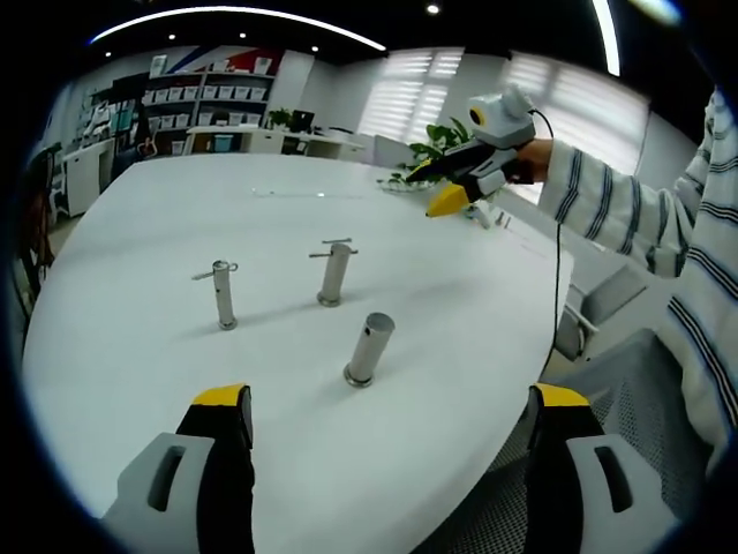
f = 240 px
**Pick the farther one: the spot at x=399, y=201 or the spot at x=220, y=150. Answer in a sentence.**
Between the spot at x=399, y=201 and the spot at x=220, y=150, the object deeper in the scene is the spot at x=220, y=150.

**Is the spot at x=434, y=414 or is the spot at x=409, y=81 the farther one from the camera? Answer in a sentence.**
Of the spot at x=434, y=414 and the spot at x=409, y=81, the more distant from the viewpoint is the spot at x=409, y=81.

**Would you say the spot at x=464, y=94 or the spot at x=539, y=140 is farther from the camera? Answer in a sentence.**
Depth comparison of the spot at x=464, y=94 and the spot at x=539, y=140: the farther is the spot at x=464, y=94.

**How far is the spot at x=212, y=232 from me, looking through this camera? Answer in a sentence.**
Measured from the camera, the spot at x=212, y=232 is 28.9 centimeters away.

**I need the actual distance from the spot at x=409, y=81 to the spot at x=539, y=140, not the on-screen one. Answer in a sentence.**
The spot at x=409, y=81 and the spot at x=539, y=140 sit about 378.0 centimeters from each other.

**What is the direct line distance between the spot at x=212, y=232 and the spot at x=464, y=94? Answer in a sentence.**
In the real scene, the spot at x=212, y=232 and the spot at x=464, y=94 are separated by 320.1 centimeters, point to point.

